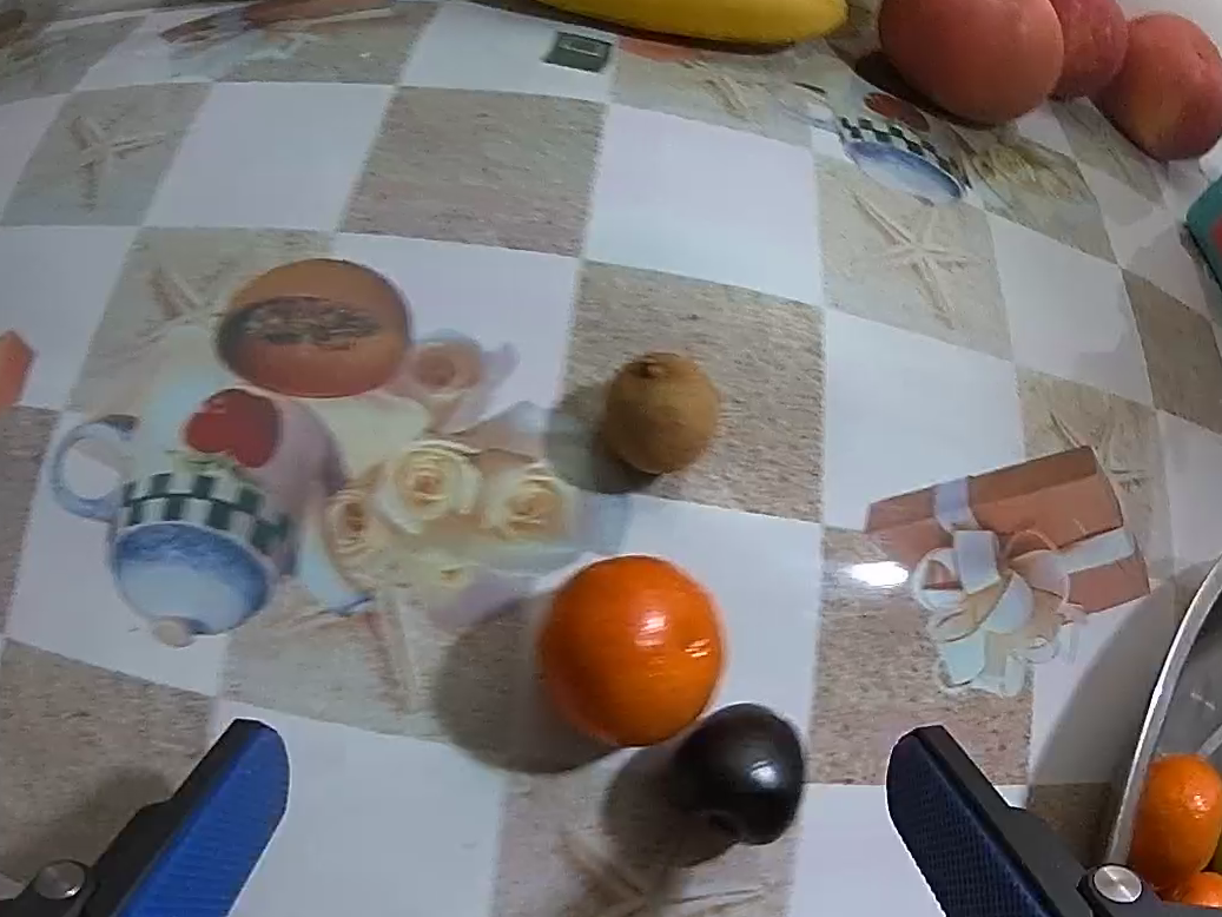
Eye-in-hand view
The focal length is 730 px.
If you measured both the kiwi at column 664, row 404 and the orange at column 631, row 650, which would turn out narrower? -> The kiwi.
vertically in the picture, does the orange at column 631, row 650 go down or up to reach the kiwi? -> Up.
